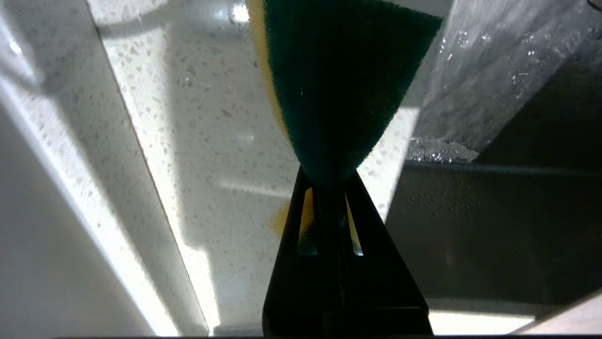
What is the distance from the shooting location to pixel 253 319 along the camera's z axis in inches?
12.56

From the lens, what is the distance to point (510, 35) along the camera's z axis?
34.3 centimetres

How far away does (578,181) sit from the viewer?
1.414ft

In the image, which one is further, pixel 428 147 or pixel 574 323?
pixel 428 147

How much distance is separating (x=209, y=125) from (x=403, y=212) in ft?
1.155

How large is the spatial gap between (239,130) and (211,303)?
0.669 ft

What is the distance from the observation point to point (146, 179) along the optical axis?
190mm

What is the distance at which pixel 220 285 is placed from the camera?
0.281 metres

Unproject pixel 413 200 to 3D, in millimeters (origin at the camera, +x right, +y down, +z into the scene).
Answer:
(167, 39, 451)

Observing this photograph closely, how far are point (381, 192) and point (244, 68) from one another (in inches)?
4.40

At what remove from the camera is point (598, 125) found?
1.315ft

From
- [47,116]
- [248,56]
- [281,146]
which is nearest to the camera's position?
[47,116]

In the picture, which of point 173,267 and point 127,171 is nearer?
point 127,171

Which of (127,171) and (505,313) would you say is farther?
(505,313)

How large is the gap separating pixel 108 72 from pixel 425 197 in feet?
1.372

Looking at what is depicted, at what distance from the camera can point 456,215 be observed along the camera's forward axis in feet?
1.419

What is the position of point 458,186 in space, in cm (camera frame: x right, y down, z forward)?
(23.3, 1.7, 44.7)

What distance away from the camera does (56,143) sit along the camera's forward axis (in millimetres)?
127

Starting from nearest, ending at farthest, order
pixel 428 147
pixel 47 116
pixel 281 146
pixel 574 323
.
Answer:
pixel 47 116, pixel 281 146, pixel 574 323, pixel 428 147

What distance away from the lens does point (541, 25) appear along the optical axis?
0.337 m

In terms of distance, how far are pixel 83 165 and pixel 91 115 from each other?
2.4 cm

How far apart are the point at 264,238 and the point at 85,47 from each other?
0.161m

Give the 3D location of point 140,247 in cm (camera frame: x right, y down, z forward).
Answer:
(-9.8, 4.5, 18.7)
